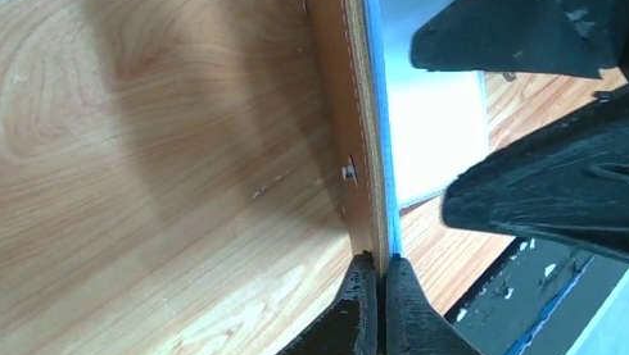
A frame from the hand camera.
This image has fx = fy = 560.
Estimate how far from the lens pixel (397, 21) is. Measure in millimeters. Roughly 192 millimeters.
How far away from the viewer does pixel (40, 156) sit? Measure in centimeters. Somewhere near 14.9 centimeters.
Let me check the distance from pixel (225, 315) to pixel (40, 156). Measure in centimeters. It's about 7.7 centimeters.
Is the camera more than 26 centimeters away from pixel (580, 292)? yes
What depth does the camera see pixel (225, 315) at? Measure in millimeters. Roughly 192 millimeters from the viewpoint.
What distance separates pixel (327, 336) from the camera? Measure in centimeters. Somewhere near 9.0 centimeters.
